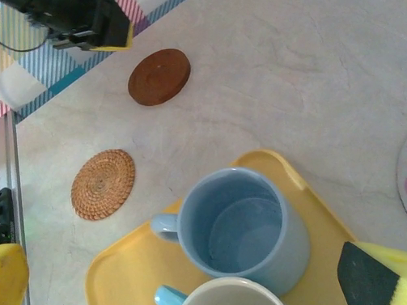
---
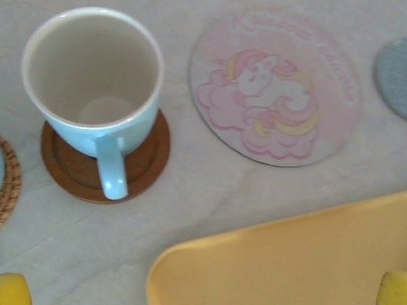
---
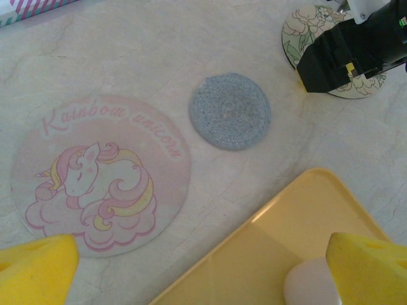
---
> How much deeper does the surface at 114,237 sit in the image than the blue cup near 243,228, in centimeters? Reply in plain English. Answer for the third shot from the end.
Roughly 6.0 cm farther from the camera.
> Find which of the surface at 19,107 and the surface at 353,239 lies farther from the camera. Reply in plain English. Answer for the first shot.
The surface at 19,107 sits farther back.
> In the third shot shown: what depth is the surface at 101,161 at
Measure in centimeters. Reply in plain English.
It's 27.0 cm away.
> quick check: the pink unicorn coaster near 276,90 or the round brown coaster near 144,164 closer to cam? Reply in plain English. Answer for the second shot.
The round brown coaster is nearer the lens.
